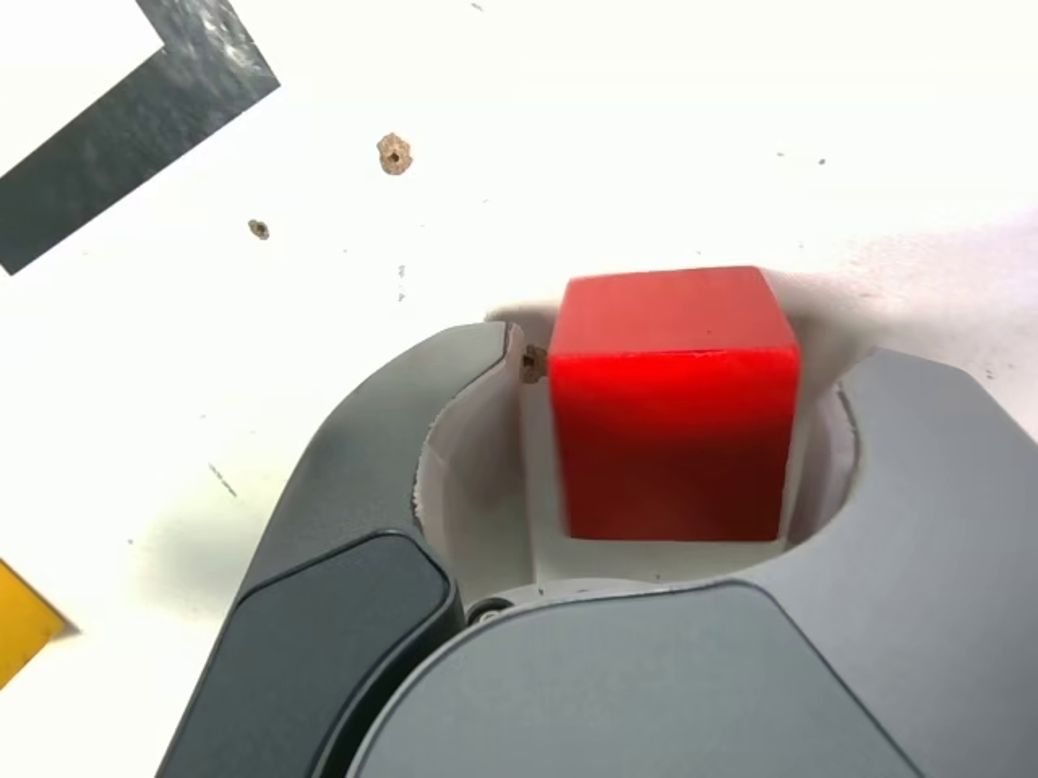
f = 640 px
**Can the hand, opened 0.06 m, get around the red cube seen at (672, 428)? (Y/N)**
Y

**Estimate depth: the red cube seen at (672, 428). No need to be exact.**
0.11 m

